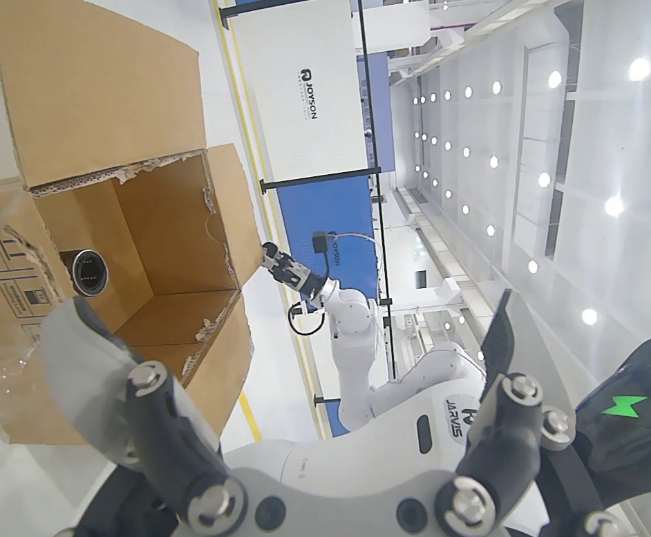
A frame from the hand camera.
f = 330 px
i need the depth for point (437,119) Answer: Around 8514 mm.
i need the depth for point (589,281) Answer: Around 5357 mm.
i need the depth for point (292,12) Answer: Around 2481 mm.
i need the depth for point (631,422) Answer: Around 405 mm.
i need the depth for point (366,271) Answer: Around 3500 mm.
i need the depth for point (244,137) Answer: Around 2842 mm.
